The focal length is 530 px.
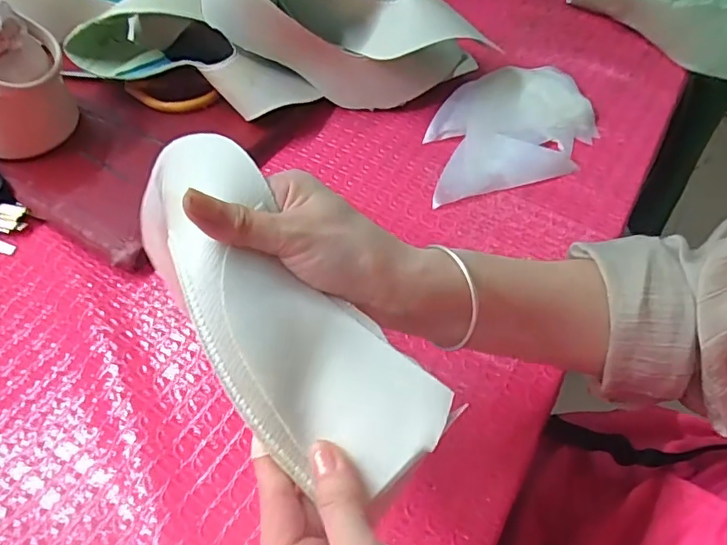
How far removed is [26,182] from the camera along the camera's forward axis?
49.0 centimetres

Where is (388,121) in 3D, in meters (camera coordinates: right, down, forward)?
(0.026, -0.159, 0.560)

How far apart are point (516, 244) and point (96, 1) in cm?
51.7

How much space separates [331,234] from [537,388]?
8.18 inches

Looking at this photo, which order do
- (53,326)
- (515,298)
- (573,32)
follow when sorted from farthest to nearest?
(573,32)
(53,326)
(515,298)

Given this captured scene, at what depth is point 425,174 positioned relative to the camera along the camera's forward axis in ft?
1.65

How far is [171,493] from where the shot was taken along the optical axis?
0.34m

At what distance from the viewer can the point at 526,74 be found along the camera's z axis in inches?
22.43

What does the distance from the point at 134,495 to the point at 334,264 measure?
0.22 meters

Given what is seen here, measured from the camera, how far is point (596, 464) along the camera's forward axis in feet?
1.55

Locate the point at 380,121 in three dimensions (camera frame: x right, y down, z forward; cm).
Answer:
(1.8, -16.0, 56.3)

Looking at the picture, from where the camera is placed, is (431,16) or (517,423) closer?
(517,423)

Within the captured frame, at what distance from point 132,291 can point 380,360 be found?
0.28 m

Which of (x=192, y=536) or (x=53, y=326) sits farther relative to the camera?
(x=53, y=326)

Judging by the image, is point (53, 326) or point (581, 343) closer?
point (581, 343)

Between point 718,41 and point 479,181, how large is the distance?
0.955 feet

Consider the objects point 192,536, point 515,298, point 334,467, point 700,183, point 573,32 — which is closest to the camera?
point 334,467

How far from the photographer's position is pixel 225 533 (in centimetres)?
32.5

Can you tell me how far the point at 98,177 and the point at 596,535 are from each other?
52.7 centimetres

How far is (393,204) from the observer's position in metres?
0.48

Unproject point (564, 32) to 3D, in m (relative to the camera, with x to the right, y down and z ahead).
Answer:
(0.242, -0.288, 0.637)

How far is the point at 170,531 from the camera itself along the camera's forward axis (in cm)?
32.4

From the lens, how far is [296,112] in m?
0.53
